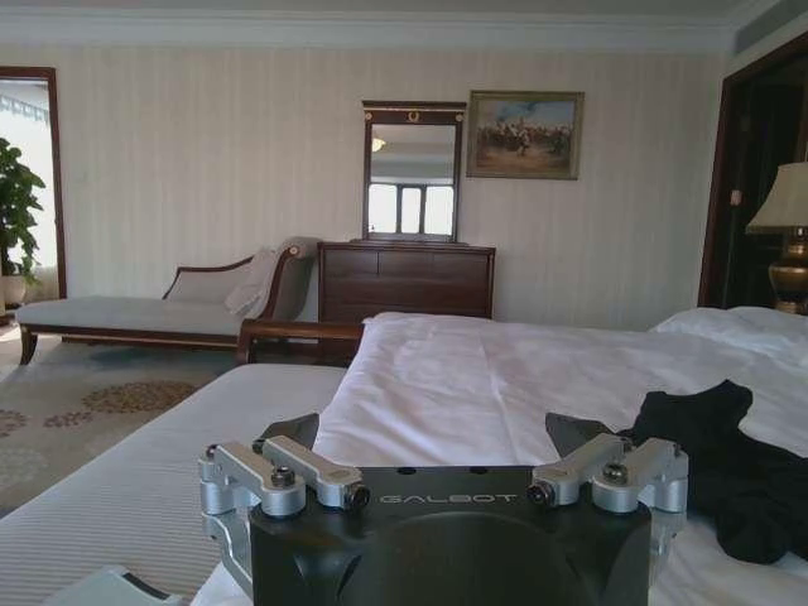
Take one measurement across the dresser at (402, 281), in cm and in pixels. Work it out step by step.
Physical size ≈ 112.4 cm
Opposite edges: (320, 281), (493, 281)
Size in the image = 493 − 320 = 173 px
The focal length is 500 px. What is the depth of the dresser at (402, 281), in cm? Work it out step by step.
Depth = focal length × physical size / size in the image = 500 × 112.4 / 173 = 324.9 cm
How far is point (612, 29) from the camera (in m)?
3.42
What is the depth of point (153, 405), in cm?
251.3
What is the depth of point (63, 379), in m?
2.93
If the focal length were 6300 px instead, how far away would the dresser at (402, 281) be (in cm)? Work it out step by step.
Depth = focal length × physical size / size in the image = 6300 × 112.4 / 173 = 4093.2 cm
